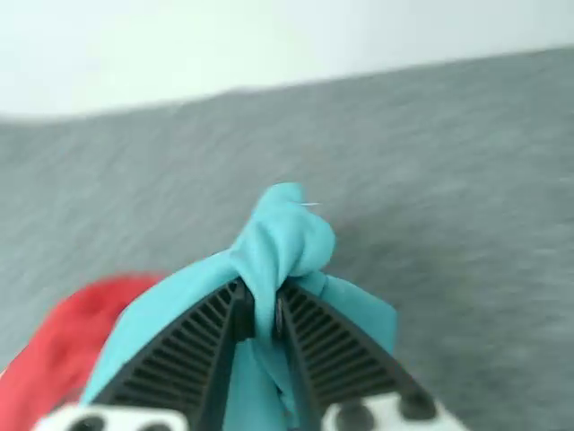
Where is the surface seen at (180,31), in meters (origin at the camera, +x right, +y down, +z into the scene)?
(-0.107, -0.188, 0.414)

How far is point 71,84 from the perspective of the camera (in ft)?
1.508

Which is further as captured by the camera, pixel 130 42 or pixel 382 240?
pixel 130 42

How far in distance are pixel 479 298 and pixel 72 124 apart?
18.66 inches

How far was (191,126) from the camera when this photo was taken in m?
0.457

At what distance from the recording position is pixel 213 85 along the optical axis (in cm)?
47.3

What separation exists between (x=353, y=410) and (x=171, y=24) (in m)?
0.423

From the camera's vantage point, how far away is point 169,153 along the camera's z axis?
440mm

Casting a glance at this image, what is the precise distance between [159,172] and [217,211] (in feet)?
0.283

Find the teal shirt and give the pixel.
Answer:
(289,234)

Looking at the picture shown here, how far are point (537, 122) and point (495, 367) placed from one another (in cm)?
24.3

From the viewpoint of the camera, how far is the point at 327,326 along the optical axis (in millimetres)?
103

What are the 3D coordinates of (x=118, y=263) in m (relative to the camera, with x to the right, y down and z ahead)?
(-0.156, 0.044, 0.379)

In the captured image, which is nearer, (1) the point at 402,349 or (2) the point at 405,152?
(1) the point at 402,349

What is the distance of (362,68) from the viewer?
46.3cm

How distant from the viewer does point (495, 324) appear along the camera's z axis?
306mm

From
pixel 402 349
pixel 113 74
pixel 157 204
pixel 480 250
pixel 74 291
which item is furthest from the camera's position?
pixel 113 74

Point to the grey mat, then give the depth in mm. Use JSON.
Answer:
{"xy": [448, 179], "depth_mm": 375}

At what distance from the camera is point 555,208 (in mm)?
346
